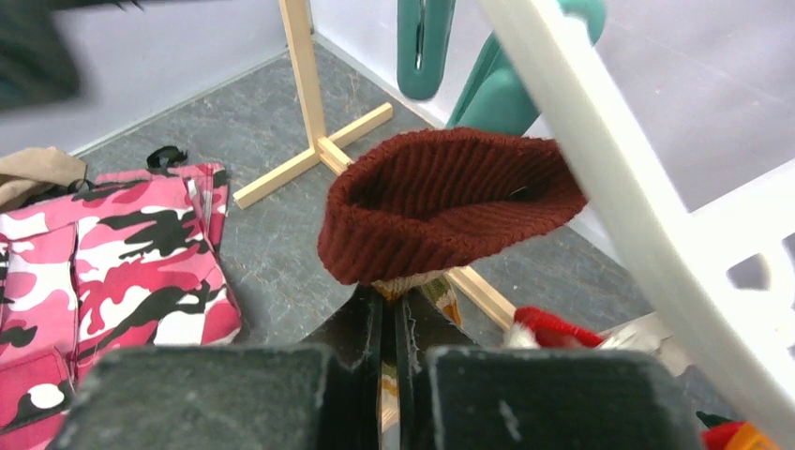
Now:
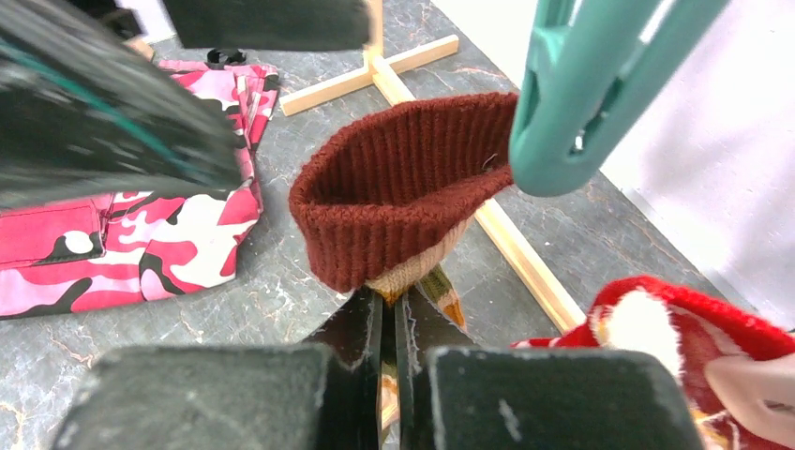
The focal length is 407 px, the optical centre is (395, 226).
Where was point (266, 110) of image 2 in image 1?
[221, 207]
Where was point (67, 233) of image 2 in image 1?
[32, 389]
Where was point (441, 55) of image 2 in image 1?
[379, 123]
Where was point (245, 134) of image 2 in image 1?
[205, 237]
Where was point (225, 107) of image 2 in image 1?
[180, 216]
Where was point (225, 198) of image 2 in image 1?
[200, 310]
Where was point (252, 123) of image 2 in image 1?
[209, 223]
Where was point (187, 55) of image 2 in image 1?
[124, 162]
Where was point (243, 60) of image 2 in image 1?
[184, 158]
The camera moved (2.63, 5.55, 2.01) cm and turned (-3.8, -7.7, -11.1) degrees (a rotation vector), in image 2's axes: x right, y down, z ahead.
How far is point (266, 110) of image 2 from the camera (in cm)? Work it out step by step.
In image 1: (221, 207)
Lens distortion: small
Without the rotation = (221, 207) rotated by (3.8, 7.7, 11.1) degrees = (290, 155)
Shift in y = 155 - 110 = 45 px
Pixels from centre = 155 - 226 = -71 px
Depth = (focal length * move down - pixels from centre * move ahead) / shift = (407 * 5.55 - (-71) * 2.01) / 45 = (2258.85 - (-142.71)) / 45 = 2401.56 / 45 = 53.4 cm
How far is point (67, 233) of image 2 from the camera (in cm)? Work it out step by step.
In image 1: (32, 389)
Lens distortion: small
Without the rotation = (32, 389) rotated by (3.8, 7.7, 11.1) degrees = (107, 285)
Shift in y = 285 - 233 = 52 px
Pixels from centre = 285 - 226 = 59 px
Depth = (focal length * move down - pixels from centre * move ahead) / shift = (407 * 5.55 - 59 * 2.01) / 52 = (2258.85 - 118.59) / 52 = 2140.26 / 52 = 41.2 cm
